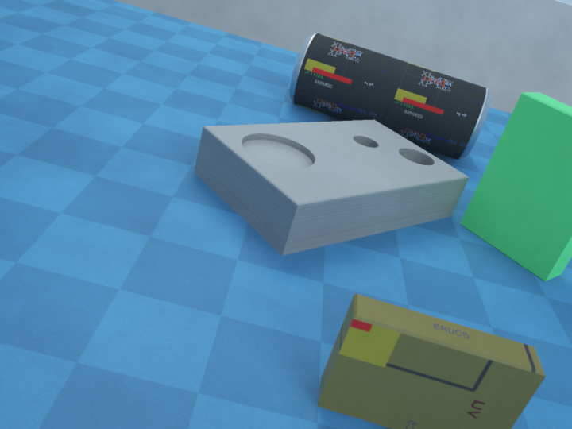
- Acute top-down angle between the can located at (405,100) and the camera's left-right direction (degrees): 15
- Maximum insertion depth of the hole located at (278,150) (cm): 0.4
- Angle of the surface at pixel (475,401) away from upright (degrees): 0
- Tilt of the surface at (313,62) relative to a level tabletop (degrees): 63
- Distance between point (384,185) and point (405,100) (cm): 13.3
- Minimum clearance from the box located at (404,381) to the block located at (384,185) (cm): 7.0
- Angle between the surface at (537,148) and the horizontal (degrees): 90
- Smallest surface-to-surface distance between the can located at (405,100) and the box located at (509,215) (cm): 7.4
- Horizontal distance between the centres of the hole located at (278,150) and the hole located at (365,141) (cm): 6.5
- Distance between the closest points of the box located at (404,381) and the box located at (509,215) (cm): 12.3
